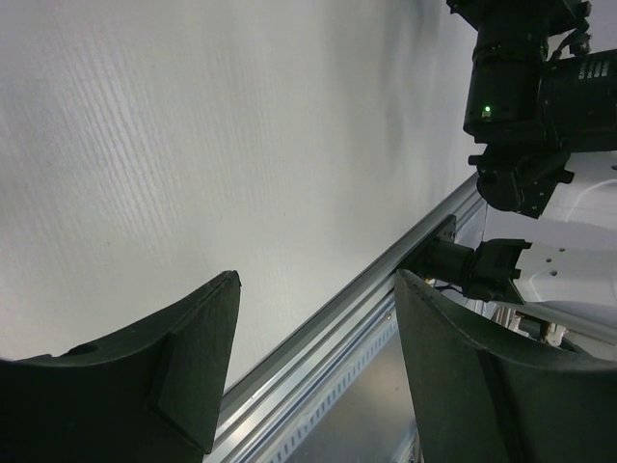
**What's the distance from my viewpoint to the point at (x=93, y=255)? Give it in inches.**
Maybe 8.0 inches.

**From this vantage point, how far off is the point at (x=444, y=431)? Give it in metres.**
0.089 metres, roughly.

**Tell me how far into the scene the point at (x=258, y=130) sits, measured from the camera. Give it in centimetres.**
Looks like 27.1 centimetres.

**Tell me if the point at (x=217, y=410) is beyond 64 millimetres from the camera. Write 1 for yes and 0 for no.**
1

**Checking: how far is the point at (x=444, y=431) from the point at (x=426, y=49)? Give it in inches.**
~17.4 inches

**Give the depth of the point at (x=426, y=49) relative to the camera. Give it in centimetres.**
Looks like 43.3 centimetres.

